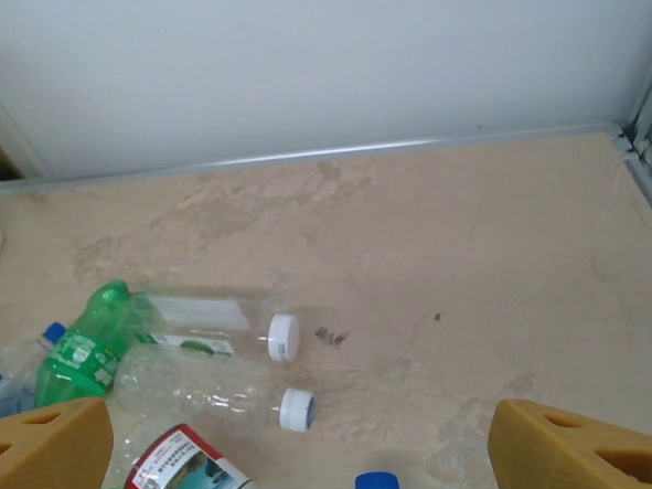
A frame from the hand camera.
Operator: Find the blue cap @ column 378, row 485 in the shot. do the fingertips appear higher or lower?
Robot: In the shot, the fingertips appear higher than the blue cap @ column 378, row 485.
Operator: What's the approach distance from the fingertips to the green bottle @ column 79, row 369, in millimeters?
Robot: 224 mm forward.
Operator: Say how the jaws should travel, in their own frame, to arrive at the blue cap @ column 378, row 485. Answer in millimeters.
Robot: The TCP reaches the blue cap @ column 378, row 485 after a tool-frame translation of 52 mm to the right, 186 mm down and 120 mm forward.
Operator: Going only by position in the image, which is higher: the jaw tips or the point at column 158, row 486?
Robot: The jaw tips are higher in the image.
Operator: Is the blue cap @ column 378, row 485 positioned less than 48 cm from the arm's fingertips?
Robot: Yes.
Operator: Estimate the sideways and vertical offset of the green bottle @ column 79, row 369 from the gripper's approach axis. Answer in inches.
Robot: You'd move 7.6 in to the left and 7.1 in down.
